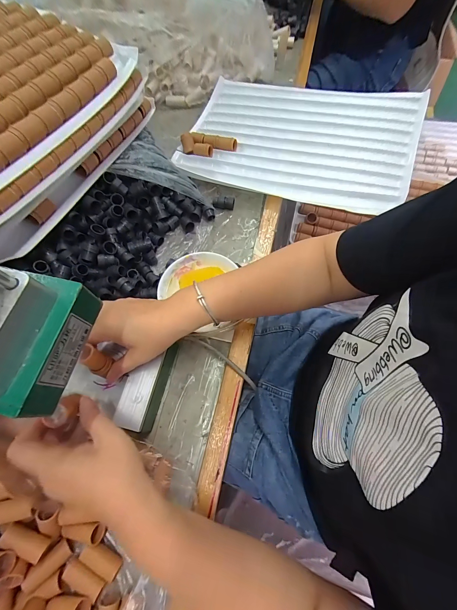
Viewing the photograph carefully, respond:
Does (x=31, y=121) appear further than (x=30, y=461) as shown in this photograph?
Yes

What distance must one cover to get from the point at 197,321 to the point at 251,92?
59.4 centimetres

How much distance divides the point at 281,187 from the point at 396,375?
0.375 meters

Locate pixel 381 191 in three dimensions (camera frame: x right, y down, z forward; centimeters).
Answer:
(25.5, -18.9, 43.1)

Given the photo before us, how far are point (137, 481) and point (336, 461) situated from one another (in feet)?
0.627

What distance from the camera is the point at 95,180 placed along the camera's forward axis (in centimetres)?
40.7

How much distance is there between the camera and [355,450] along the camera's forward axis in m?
0.236

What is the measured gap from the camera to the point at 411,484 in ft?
0.568

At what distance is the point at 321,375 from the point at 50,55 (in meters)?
0.708

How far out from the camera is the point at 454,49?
3.463ft

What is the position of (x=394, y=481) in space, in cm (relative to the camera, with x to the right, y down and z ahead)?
(11.9, 12.7, 18.6)

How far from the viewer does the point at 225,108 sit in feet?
1.944

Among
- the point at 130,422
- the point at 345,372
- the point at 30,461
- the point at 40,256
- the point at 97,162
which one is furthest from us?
the point at 97,162

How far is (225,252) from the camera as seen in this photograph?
461 mm

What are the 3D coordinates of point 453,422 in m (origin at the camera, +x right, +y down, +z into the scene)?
(0.138, 0.072, 0.159)

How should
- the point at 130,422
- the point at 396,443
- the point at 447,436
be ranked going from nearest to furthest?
the point at 447,436 < the point at 396,443 < the point at 130,422

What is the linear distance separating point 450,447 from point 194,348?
301 millimetres

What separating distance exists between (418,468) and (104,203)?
1.629 ft

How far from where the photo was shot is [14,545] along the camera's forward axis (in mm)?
265

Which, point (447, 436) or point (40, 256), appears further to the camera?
point (40, 256)

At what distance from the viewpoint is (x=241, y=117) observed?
1.882 feet

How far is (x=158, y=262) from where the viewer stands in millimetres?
454

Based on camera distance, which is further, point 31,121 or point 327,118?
point 327,118
